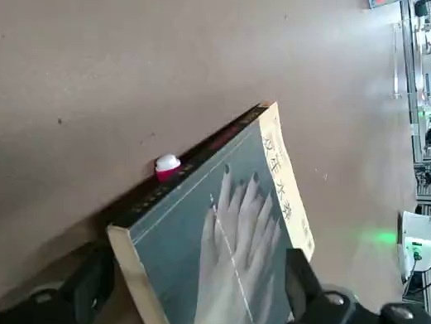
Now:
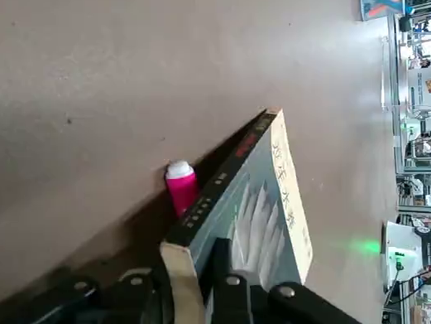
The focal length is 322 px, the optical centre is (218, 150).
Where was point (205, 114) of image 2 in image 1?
[196, 111]
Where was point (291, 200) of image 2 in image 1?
[287, 192]
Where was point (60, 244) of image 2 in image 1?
[56, 233]
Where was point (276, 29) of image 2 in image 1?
[271, 24]
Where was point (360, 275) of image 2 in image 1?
[373, 265]
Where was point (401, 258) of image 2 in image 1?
[419, 248]
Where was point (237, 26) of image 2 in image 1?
[228, 25]
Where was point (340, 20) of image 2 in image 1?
[344, 10]
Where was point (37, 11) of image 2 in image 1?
[26, 25]
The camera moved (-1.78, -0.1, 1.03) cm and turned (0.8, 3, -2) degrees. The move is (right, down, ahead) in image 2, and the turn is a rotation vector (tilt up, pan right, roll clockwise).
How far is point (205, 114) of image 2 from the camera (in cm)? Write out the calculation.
In image 1: (196, 111)
Lens distortion: small
With the camera's turn undone = (196, 111) rotated by (-0.8, -3, 2) degrees = (180, 114)
Parallax in x = 180 - 205 = -25 px
Pixels from centre = 180 - 218 = -38 px
Depth = (focal length × move right - pixels from centre × move ahead) / parallax = (322 × (-1.78) - (-38) × 1.03) / (-25) = (-573.16 - (-39.14)) / (-25) = -534.02 / (-25) = 21.4 cm
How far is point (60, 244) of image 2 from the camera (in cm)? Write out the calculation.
In image 1: (56, 233)
Lens distortion: small
With the camera's turn undone = (56, 233) rotated by (-0.8, -3, 2) degrees = (31, 234)
Parallax in x = 31 - 60 = -29 px
Pixels from centre = 31 - 218 = -187 px
Depth = (focal length × move right - pixels from centre × move ahead) / parallax = (322 × (-1.78) - (-187) × 1.03) / (-29) = (-573.16 - (-192.61)) / (-29) = -380.55 / (-29) = 13.1 cm
